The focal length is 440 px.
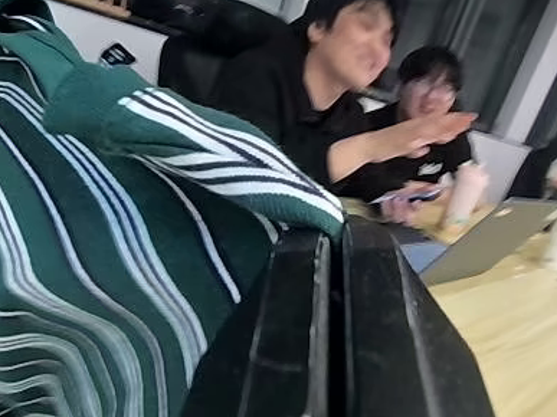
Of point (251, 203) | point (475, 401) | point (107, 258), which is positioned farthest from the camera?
point (107, 258)

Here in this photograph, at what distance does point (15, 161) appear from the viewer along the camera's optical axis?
145 millimetres

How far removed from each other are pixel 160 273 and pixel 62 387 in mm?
67

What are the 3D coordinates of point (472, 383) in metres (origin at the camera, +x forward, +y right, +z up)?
(0.058, 0.027, -0.024)

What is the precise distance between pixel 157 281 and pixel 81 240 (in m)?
0.029

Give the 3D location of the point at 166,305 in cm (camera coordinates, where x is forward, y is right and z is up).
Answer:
(12.1, -3.0, -2.6)

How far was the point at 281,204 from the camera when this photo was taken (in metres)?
0.091

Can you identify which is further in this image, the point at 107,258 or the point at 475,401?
the point at 107,258

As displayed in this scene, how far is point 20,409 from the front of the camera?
17.1cm

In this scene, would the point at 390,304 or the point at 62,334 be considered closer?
the point at 390,304

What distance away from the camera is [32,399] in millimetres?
165

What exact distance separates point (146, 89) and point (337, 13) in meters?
0.918

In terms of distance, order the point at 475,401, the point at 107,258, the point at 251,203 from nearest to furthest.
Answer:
the point at 475,401 → the point at 251,203 → the point at 107,258

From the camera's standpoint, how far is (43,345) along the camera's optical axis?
15.1 centimetres

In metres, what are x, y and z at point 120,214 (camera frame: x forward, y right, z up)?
(0.124, -0.043, -0.002)

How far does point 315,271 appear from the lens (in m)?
0.072

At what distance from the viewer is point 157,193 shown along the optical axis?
11.9cm

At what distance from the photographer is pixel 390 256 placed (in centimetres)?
7.3

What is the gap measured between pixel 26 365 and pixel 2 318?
1.9 cm

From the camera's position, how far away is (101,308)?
13.3 cm

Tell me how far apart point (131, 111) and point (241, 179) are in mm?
32

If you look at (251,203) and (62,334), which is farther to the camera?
(62,334)

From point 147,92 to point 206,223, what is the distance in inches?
1.35
